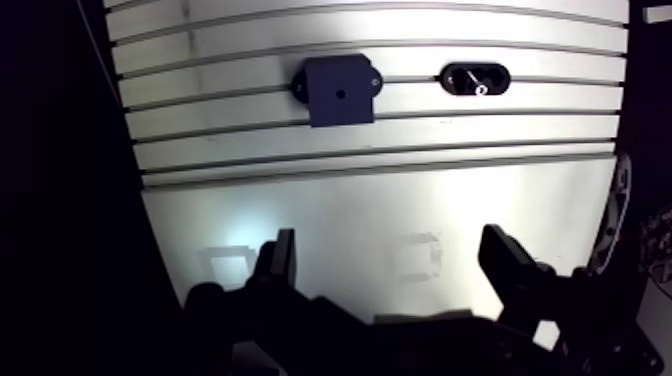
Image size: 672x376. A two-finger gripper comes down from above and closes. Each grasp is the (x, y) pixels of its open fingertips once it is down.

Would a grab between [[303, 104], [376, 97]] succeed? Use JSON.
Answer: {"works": true}

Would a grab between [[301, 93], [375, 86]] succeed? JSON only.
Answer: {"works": true}

